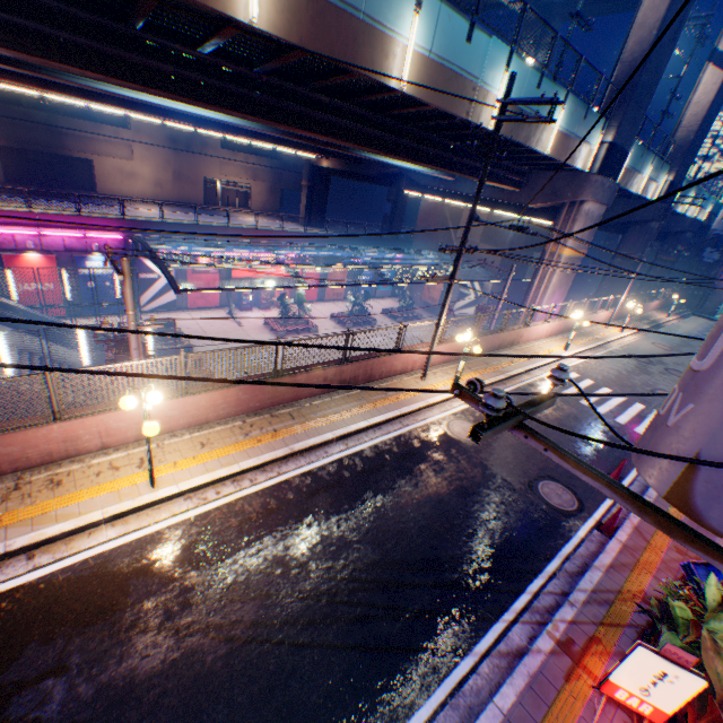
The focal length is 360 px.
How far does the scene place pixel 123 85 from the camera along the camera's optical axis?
10727 mm

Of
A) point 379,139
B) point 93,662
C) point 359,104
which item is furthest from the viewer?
point 379,139

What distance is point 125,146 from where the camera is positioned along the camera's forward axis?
39.8 m

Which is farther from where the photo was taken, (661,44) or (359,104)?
(661,44)

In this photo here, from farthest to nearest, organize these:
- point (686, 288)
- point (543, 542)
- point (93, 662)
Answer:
point (686, 288)
point (543, 542)
point (93, 662)

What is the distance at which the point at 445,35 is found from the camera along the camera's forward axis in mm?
11531

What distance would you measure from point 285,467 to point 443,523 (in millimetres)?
4134

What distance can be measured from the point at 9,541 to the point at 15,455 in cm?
184

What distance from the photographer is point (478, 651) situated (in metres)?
6.30

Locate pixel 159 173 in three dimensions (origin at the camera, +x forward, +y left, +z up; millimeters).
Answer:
(42500, 23707, 22113)

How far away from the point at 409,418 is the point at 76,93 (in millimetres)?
26540

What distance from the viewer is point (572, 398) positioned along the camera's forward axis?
16047 millimetres

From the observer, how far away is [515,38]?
13188mm

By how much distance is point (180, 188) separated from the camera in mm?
44406

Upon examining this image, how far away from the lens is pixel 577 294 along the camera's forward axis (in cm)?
5912

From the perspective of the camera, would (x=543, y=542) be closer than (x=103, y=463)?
No

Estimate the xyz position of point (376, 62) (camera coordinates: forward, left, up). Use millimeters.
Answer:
(10609, -448, 8769)

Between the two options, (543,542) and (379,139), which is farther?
(379,139)

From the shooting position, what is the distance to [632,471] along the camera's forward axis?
11.9 meters

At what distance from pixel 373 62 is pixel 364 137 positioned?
15.4 ft

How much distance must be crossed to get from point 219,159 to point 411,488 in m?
50.1

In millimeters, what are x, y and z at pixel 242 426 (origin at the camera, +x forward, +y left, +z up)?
(10078, 3323, -1811)

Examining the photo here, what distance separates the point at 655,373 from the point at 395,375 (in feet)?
56.2
